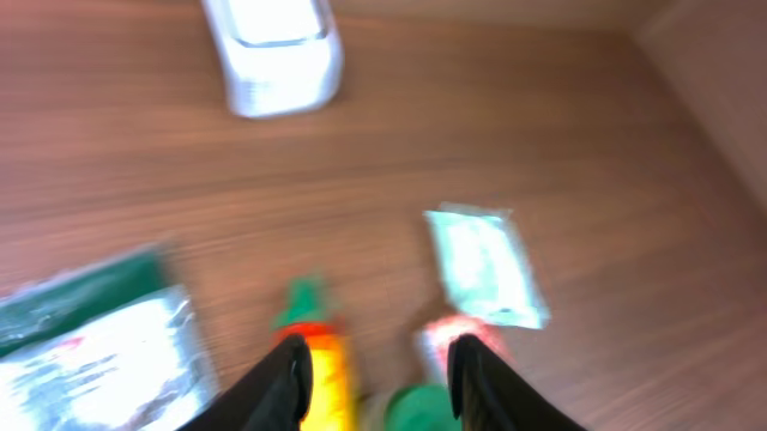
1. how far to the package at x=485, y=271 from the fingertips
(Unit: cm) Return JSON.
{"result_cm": 29.7}
